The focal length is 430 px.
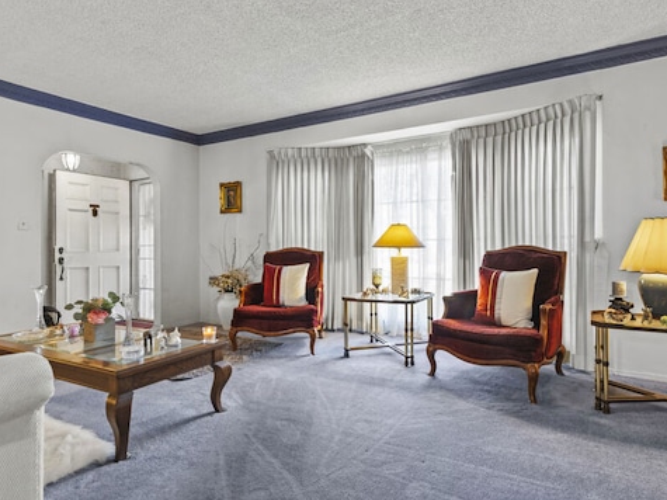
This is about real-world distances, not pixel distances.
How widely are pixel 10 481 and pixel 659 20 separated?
429cm

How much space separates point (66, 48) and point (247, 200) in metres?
2.69

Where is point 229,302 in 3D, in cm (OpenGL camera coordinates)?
(-125, -64, -532)

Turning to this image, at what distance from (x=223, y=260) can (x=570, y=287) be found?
4.29m

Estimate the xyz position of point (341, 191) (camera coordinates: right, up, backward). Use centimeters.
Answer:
(11, 70, -526)

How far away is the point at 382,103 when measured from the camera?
4.69 meters

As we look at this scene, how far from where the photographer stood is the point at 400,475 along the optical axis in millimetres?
2020

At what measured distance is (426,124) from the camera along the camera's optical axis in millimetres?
4447

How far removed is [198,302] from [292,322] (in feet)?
8.53

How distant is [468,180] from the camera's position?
4.44 m

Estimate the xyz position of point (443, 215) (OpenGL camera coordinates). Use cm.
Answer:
(122, 38, -477)

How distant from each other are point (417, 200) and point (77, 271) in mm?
4286

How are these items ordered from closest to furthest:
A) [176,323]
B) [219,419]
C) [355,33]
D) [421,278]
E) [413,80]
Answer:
1. [219,419]
2. [355,33]
3. [413,80]
4. [421,278]
5. [176,323]

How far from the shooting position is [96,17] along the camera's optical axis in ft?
9.96

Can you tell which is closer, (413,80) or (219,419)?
(219,419)

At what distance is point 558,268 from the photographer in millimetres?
3354

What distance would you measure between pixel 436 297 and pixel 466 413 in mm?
2138

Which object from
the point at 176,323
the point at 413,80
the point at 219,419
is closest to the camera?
the point at 219,419

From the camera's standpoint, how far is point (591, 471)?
200 cm

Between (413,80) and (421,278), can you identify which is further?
(421,278)

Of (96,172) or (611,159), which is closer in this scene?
(611,159)

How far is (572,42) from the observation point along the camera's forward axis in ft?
11.0

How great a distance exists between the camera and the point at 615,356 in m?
3.48
